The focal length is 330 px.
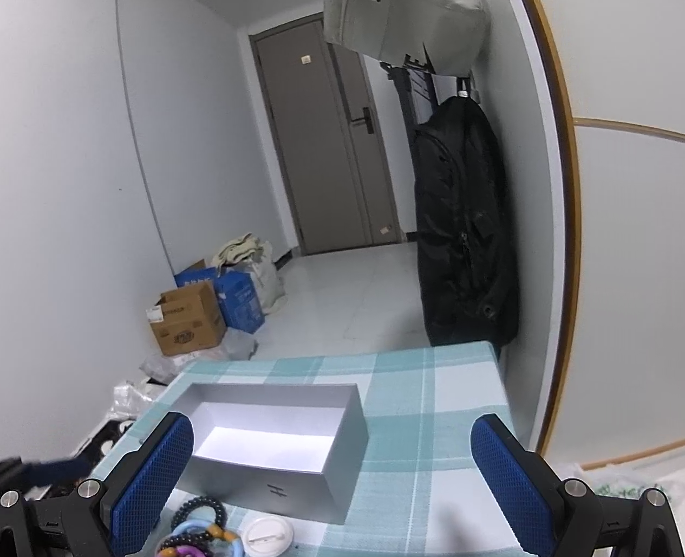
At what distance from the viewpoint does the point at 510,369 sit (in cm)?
57.3

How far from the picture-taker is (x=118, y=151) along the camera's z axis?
1.114 metres

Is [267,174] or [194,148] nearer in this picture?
[194,148]

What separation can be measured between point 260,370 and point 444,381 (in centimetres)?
24.7

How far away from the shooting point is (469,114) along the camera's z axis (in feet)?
1.485

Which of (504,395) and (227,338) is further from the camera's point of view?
(227,338)

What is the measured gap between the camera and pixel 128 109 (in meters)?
1.147

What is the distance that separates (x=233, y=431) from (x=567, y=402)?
45.0cm

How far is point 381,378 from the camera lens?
1.202ft

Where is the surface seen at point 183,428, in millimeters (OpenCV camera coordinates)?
(-50, 45, 88)

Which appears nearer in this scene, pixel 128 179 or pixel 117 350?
pixel 117 350

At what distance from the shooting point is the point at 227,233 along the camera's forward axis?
1913 millimetres

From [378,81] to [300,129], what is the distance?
708 mm

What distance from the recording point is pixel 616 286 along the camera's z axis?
1.017 ft

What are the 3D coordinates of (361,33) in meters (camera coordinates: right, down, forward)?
(0.029, -0.350, 0.379)

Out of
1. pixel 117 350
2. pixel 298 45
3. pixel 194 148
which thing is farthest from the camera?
pixel 298 45

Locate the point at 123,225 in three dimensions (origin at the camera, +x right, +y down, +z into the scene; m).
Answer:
(-0.887, -0.244, 1.146)

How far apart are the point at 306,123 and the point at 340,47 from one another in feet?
2.261

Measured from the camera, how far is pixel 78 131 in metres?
0.895

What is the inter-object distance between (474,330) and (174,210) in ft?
4.826

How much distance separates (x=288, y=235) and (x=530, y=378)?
246.9 cm

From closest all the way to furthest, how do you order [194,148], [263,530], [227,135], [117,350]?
1. [263,530]
2. [117,350]
3. [194,148]
4. [227,135]

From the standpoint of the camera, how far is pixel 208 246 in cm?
171.5
